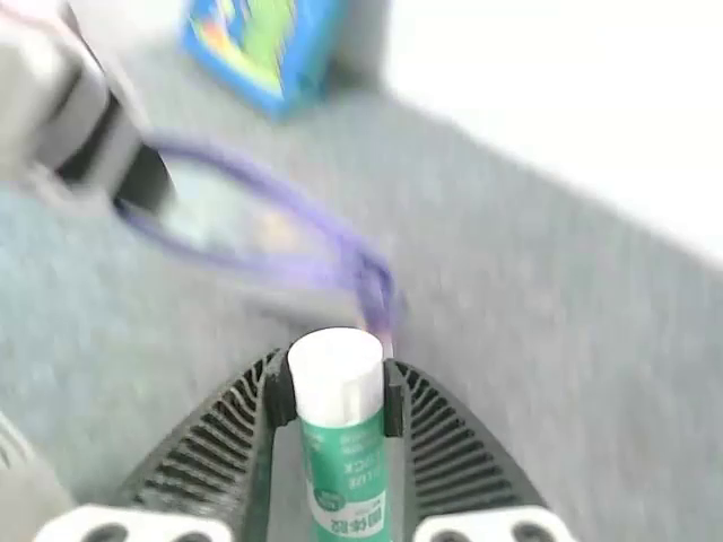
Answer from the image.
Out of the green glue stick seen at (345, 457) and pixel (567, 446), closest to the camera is the green glue stick seen at (345, 457).
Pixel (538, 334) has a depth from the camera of 39.2 centimeters.
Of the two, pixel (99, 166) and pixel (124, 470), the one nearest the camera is pixel (99, 166).
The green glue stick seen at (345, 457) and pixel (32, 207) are 45.5 centimeters apart.
